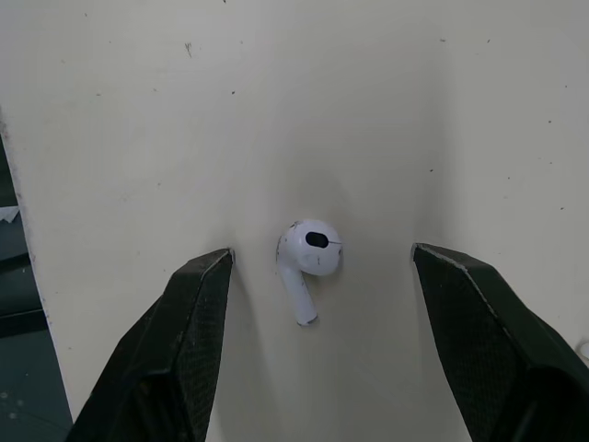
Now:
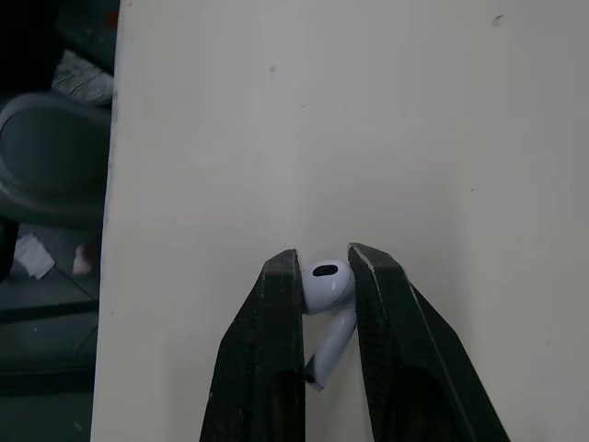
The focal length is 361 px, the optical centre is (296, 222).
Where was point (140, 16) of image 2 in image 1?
out of view
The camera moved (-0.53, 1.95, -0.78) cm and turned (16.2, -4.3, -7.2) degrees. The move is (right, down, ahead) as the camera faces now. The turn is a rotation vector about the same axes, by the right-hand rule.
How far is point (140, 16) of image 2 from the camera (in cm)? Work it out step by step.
In image 1: out of view, so can't triangulate
Depth by eye ≈ 12.2 cm
